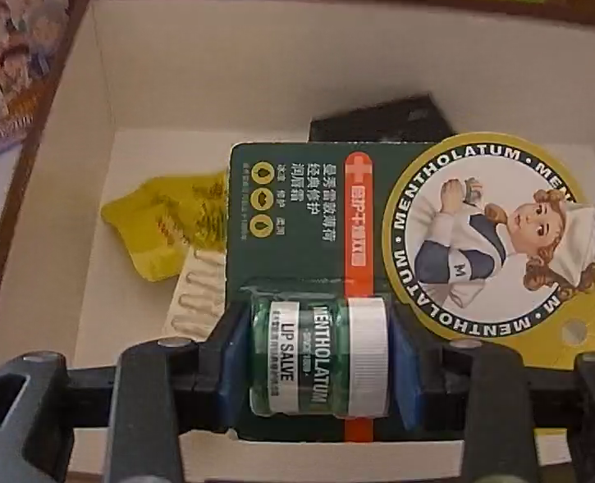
The range from the camera to the lip salve card seen at <418, 236> is 17.1 cm.
Seen from the camera, pixel <265, 13> lies at a depth of 31.2 cm.
Looking through the camera, pixel <38, 75> is about 34.5 cm away.
Measured from the camera, pixel <456, 110> is 37.8 cm away.
For pixel <68, 161> versus pixel <20, 280>, the deeper object is pixel <68, 161>.
Between pixel <545, 44> and pixel <254, 263>, the one that lies farther from the camera is pixel <545, 44>.
The vector from pixel <456, 110> to the lip salve card seen at <418, 236> has a length of 23.3 cm.
The segment joining pixel <68, 161> and pixel <38, 75> has a length of 9.8 cm.
